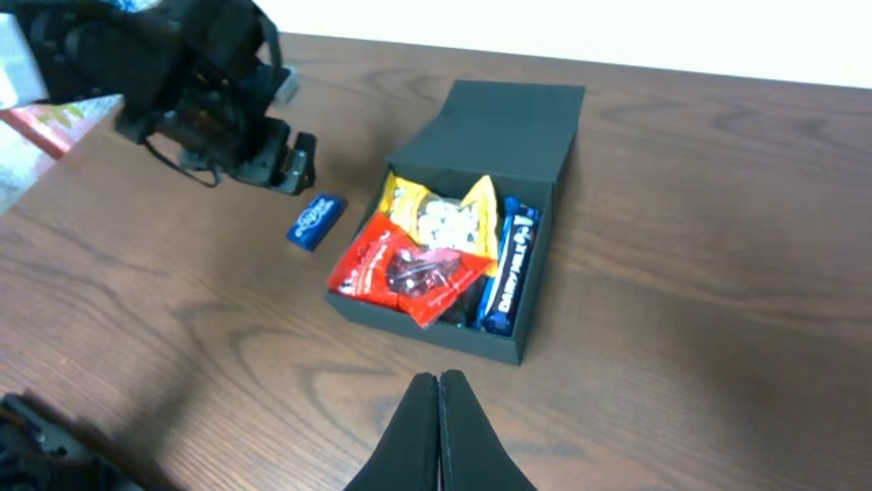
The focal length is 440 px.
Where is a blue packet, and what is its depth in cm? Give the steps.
Location: (316, 220)
Opposite edges: (297, 244), (335, 196)
Span in pixels = √((335 - 297)² + (244 - 196)²) = 61 px
Physical span ≈ 8.2 cm
Depth = focal length · physical span / span in pixels = 440 · 8.2 / 61 = 59.1 cm
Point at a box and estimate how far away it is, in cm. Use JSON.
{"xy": [500, 131], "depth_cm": 59.2}
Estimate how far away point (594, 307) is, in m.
0.466
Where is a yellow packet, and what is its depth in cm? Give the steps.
Location: (453, 224)
Opposite edges: (384, 213), (496, 218)
Span in pixels = √((496 - 384)² + (218 - 213)²) = 112 px
Physical span ≈ 13.1 cm
Depth = focal length · physical span / span in pixels = 440 · 13.1 / 112 = 51.5 cm
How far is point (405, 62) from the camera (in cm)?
75.8
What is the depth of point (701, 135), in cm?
55.2
